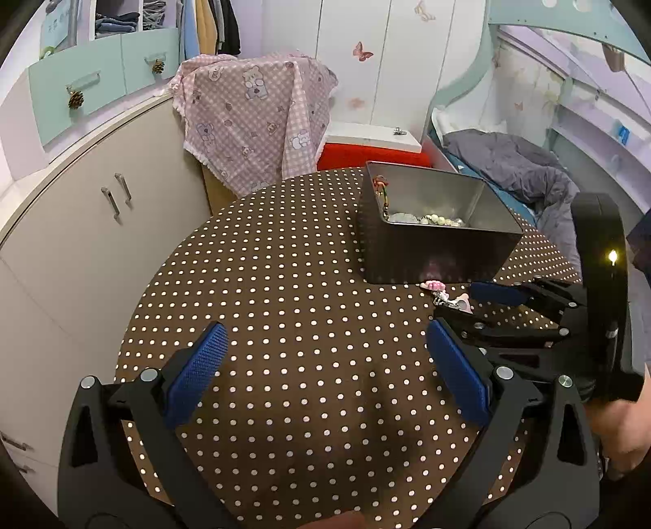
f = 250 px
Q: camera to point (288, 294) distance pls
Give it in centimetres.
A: about 19.7 centimetres
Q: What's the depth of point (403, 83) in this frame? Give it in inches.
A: about 49.5 inches
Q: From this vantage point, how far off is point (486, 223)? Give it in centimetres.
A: about 23.0 centimetres
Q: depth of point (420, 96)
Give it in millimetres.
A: about 1307 millimetres
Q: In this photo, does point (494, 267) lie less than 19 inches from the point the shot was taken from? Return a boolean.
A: true
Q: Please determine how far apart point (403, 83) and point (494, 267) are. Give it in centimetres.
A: about 153.2 centimetres
